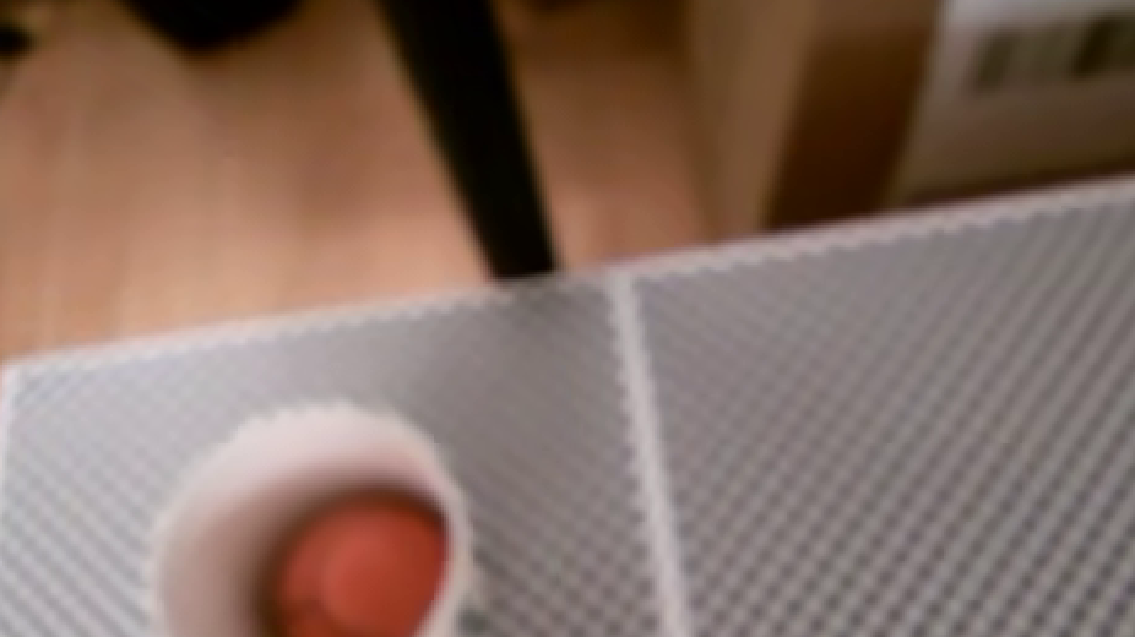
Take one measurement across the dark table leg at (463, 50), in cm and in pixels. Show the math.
Actual span ~ 3.1 cm
Endpoints: (403, 65), (501, 41)
Apparent span = sqrt((501 - 403)**2 + (65 - 41)**2) = 101 px
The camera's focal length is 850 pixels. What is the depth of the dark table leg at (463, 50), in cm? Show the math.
Depth = focal length * actual span / apparent span = 850 * 3.1 / 101 = 26.1 cm
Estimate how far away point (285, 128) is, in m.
0.975
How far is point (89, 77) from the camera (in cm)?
103.7
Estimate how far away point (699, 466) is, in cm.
33.0
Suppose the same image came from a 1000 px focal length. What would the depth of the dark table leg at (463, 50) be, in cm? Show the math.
Depth = focal length * actual span / apparent span = 1000 * 3.1 / 101 = 30.7 cm
